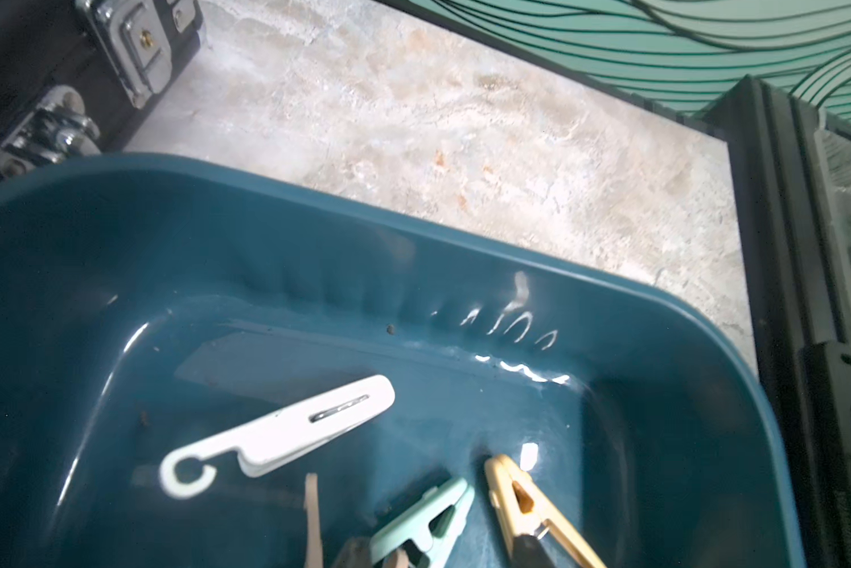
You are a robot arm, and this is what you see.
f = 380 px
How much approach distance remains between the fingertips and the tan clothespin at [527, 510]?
1.8 in
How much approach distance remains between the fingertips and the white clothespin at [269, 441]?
1.8 in
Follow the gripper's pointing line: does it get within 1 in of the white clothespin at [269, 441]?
no
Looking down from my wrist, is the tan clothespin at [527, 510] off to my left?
no
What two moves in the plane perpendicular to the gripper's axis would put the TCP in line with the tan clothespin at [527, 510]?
right 1.4 in, down 1.6 in
